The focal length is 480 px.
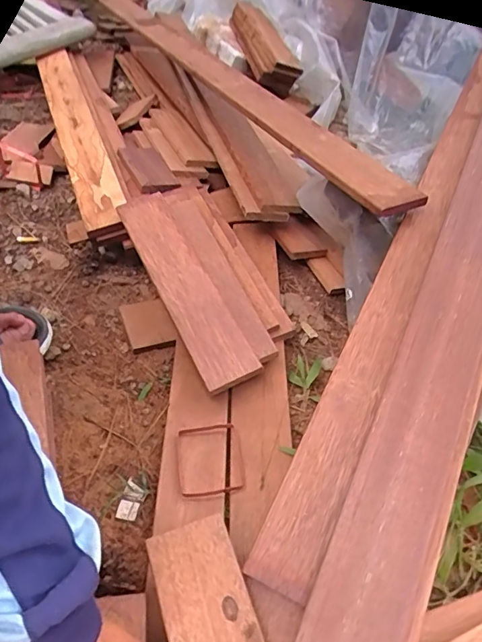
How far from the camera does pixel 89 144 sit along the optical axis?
0.797 m

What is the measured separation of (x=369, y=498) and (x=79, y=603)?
0.213m

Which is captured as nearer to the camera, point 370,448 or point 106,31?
point 370,448

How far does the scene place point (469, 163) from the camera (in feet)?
1.807

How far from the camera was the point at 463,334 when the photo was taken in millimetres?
430

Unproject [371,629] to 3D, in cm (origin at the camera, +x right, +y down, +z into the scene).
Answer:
(8.8, 20.7, 32.2)

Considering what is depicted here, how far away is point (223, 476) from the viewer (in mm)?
487

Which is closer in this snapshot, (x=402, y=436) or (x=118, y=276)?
(x=402, y=436)

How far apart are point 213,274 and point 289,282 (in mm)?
149

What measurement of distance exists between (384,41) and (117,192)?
0.743 m

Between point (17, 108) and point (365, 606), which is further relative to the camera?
point (17, 108)

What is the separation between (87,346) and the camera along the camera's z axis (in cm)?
60.4

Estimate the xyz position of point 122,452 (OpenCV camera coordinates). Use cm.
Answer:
(-12.5, 14.0, 50.9)

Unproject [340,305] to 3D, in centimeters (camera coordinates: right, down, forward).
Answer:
(14.5, -2.2, 69.7)

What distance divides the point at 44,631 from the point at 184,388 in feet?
1.027

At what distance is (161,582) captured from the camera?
1.213 feet

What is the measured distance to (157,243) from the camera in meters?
0.630

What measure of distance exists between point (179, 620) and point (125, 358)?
1.035 feet

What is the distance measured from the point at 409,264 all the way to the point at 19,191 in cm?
64.5

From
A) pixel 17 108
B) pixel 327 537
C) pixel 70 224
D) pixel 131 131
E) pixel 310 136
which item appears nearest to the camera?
pixel 327 537

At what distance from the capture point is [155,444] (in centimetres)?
52.3

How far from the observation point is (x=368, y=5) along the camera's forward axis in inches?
42.92

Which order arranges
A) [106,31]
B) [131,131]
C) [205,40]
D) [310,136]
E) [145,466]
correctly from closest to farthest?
[145,466] < [310,136] < [131,131] < [205,40] < [106,31]
